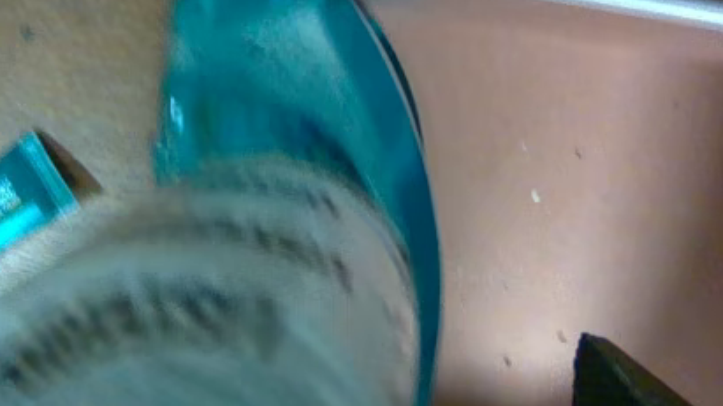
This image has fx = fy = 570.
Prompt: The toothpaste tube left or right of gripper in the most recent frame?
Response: Left.

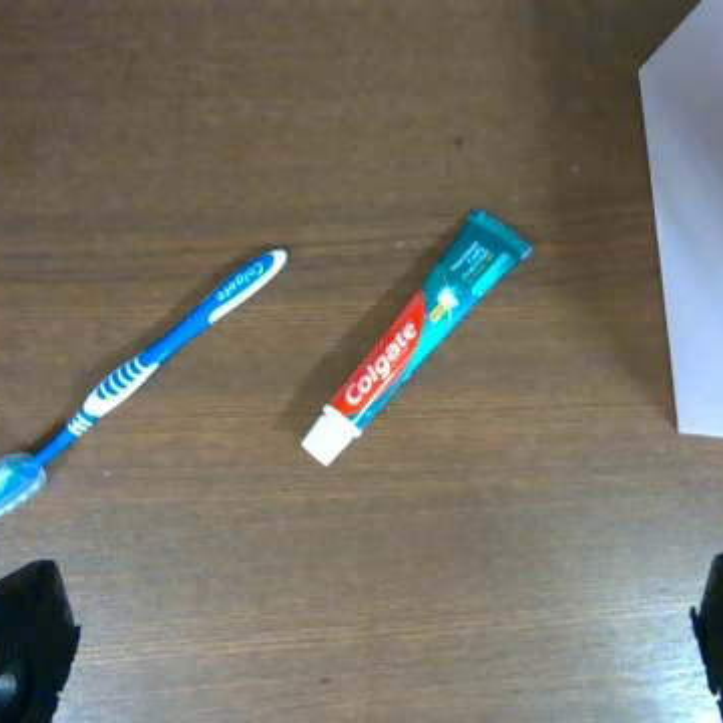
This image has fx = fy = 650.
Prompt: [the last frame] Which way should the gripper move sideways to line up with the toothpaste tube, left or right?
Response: Right.

